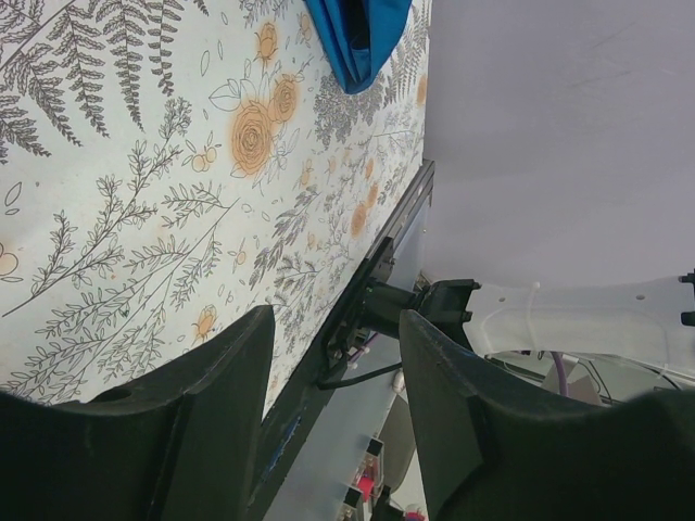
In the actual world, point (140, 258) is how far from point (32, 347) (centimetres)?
5.9 centimetres
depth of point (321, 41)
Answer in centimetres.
30.2 centimetres
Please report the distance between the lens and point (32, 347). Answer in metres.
0.168 metres
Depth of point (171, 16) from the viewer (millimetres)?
186 millimetres
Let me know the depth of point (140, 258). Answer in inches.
8.1 inches
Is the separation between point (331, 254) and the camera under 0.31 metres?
no
